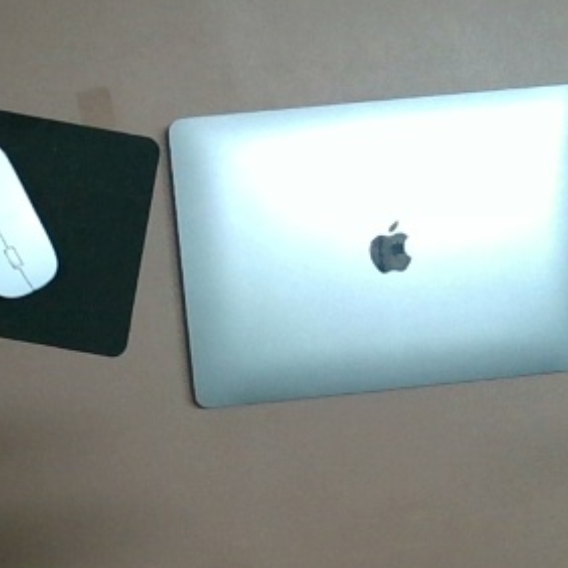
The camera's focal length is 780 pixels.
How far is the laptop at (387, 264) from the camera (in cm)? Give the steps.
Actual size ≈ 21.0 cm
Edge pixels: (373, 103), (399, 388)
Apparent size = √((399 - 373)² + (388 - 103)²) = 286 px
Distance from the camera = focal length · actual size / apparent size = 780 · 21.0 / 286 = 57.3 cm
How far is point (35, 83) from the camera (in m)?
0.56
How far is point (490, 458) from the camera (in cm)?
60.1
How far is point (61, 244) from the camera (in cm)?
57.1
